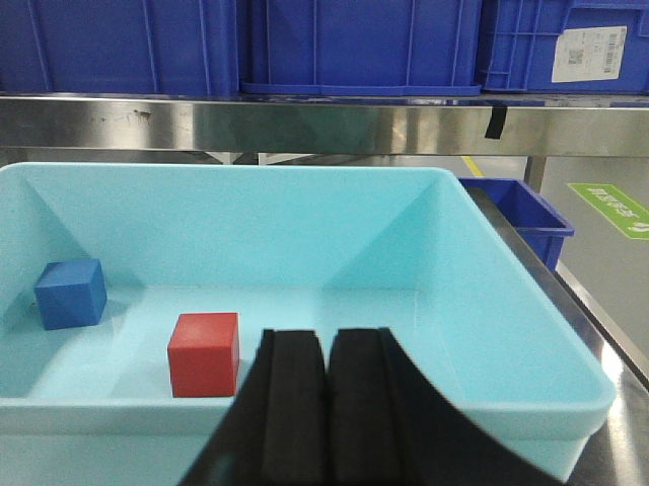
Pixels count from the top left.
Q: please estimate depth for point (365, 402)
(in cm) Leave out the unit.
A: 9.1
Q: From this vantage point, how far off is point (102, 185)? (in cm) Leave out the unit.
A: 36.5
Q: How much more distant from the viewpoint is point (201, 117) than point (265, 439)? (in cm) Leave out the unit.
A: 50.3
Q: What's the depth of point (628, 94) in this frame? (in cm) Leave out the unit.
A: 74.9
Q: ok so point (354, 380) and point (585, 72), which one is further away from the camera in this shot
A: point (585, 72)
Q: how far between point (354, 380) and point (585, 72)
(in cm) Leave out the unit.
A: 79.9
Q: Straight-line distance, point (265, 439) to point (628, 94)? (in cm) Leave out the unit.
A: 84.8
